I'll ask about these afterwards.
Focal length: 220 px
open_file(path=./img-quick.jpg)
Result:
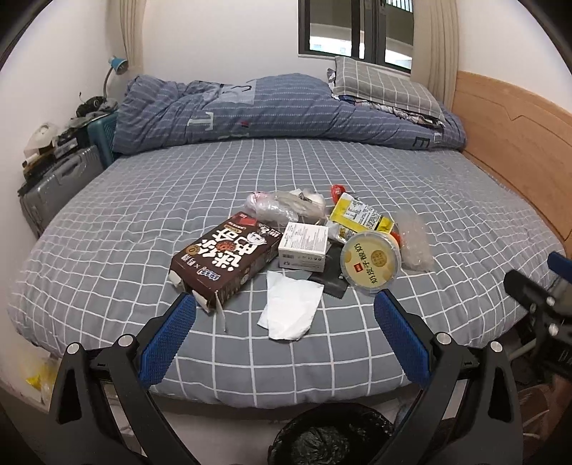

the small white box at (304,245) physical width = 7.0 cm
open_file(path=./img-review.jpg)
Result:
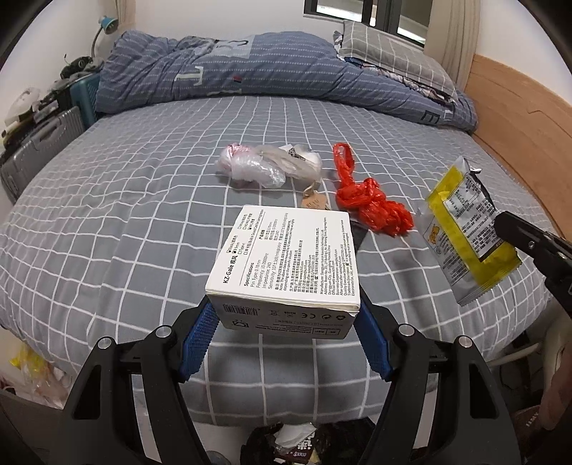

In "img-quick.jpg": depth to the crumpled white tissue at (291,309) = 26.9 cm
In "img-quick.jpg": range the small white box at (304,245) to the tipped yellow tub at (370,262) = 9.9 cm
